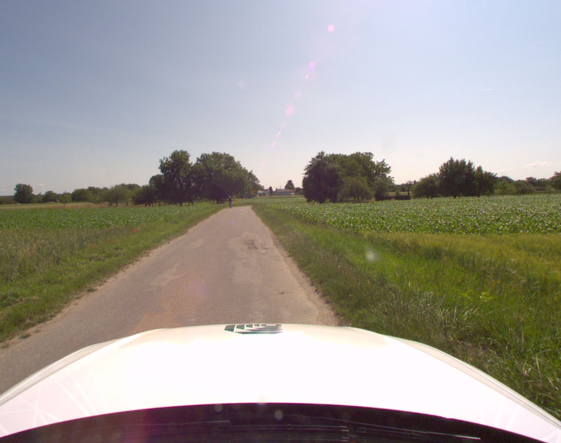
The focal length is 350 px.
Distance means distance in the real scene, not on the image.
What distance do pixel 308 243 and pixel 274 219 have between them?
8.61 m

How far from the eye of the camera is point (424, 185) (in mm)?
81435

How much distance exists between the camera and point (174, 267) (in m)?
7.44

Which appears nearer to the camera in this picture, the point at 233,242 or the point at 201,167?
the point at 233,242

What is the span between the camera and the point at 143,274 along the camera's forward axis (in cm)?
686

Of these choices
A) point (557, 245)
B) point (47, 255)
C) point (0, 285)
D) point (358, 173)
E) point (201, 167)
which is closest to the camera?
point (0, 285)

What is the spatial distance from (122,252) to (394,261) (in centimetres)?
663

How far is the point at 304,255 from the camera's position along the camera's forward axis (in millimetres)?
7786

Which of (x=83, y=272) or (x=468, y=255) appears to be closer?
(x=83, y=272)

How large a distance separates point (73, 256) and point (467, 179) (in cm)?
8497

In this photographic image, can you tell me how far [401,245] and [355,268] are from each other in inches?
162

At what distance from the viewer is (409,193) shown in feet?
267

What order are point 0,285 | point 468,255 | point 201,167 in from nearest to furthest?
point 0,285
point 468,255
point 201,167

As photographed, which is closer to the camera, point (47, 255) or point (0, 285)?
point (0, 285)

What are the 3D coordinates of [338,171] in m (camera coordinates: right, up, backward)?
(10.65, 9.47, -66.60)

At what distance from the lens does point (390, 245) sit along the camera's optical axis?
31.7 feet

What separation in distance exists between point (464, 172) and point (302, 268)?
3253 inches

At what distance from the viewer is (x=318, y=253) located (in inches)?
293

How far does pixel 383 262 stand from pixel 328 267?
42.9 inches

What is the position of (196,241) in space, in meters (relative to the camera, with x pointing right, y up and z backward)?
(-2.91, -0.65, -11.69)

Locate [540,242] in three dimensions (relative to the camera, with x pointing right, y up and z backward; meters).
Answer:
(6.92, -0.50, -10.18)

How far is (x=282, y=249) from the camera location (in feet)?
31.5

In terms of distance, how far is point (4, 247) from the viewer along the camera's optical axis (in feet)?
27.3
